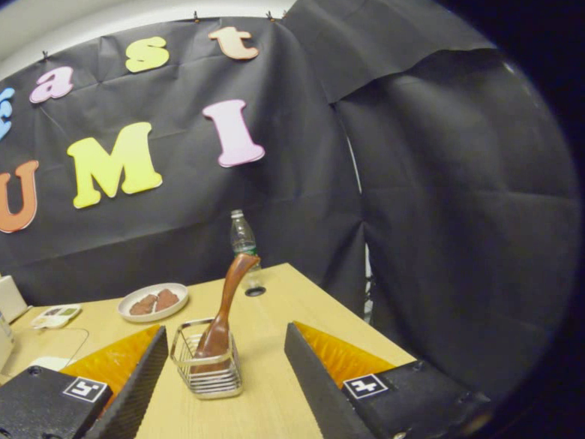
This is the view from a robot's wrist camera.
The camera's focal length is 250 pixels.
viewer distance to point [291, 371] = 10.7 inches.
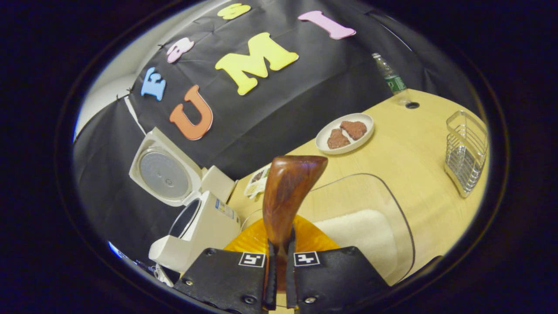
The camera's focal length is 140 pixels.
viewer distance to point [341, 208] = 9.1 inches.
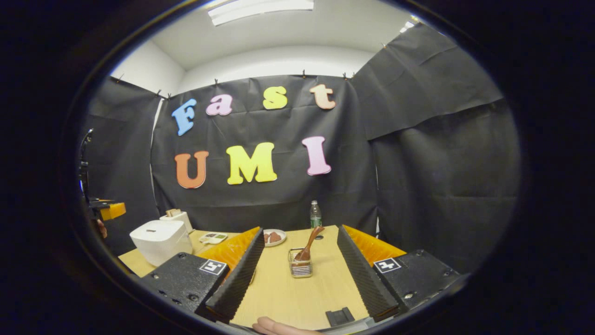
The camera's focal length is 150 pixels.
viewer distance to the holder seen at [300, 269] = 14.6 inches.
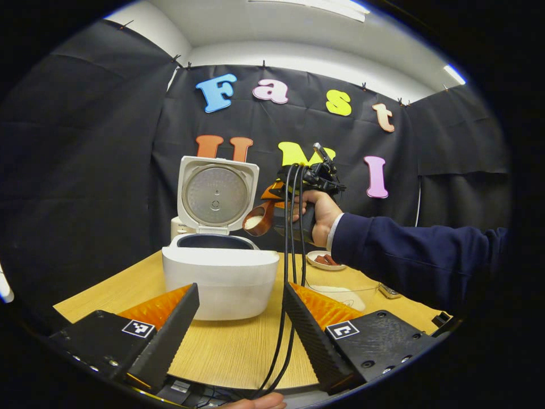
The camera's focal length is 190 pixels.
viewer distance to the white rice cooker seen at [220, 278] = 10.2 inches.
